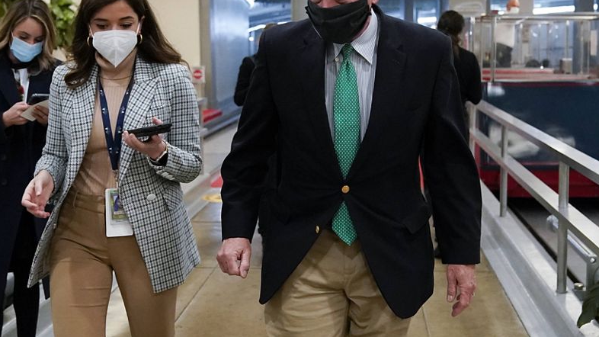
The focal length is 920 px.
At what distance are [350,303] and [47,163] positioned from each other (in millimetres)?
1059

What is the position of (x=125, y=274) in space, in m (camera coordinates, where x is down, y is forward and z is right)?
(0.33, 2.90, -0.54)

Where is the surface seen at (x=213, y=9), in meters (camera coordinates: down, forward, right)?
(-3.86, 22.48, -2.08)

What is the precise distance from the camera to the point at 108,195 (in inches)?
112

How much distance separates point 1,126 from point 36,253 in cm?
68

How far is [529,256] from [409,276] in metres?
2.99

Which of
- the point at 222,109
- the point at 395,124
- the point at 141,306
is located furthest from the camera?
the point at 222,109

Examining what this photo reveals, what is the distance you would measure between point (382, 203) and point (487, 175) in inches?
257

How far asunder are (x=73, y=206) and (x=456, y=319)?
262cm

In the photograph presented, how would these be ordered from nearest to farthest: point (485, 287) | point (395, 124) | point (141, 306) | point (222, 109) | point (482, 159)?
point (395, 124) → point (141, 306) → point (485, 287) → point (482, 159) → point (222, 109)

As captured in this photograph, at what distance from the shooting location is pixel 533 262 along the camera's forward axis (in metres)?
5.13

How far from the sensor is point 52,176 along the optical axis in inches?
112

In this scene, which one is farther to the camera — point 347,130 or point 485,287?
point 485,287

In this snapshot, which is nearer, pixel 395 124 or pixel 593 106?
pixel 395 124

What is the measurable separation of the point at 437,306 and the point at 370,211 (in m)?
2.84

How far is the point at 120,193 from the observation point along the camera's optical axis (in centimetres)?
283

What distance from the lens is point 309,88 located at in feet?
8.02

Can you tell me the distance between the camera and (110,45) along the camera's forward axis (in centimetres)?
286

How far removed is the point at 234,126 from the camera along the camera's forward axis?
20.2m

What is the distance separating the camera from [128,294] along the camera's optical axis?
9.62ft

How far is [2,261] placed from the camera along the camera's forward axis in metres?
3.40

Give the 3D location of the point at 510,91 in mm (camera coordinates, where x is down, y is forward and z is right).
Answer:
(-756, 8951, 2059)

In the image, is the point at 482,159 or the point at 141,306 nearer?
the point at 141,306
